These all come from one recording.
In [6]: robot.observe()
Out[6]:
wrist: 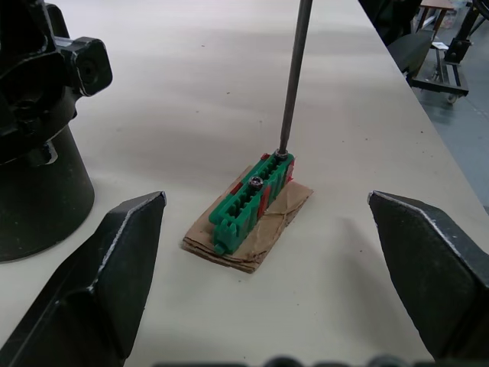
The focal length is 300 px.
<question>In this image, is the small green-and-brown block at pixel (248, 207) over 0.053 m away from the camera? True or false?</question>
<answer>true</answer>
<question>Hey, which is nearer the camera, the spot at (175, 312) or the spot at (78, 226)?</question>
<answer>the spot at (175, 312)</answer>
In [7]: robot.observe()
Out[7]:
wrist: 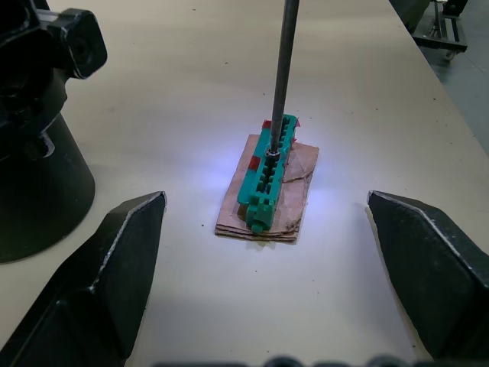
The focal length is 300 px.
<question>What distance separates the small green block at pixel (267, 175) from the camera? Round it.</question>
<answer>~0.10 m</answer>
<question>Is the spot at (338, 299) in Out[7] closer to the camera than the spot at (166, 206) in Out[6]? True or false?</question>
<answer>true</answer>
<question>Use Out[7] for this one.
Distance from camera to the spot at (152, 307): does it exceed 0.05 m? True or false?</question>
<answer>true</answer>
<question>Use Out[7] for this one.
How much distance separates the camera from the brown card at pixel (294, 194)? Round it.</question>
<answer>~0.11 m</answer>
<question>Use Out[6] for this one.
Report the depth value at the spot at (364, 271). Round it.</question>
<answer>~0.10 m</answer>
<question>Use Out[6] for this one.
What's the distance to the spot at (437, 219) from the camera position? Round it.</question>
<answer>~0.07 m</answer>
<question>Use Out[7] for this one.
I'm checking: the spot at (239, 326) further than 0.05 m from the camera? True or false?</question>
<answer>true</answer>
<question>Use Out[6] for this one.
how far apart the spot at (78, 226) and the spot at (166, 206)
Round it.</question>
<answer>~0.03 m</answer>
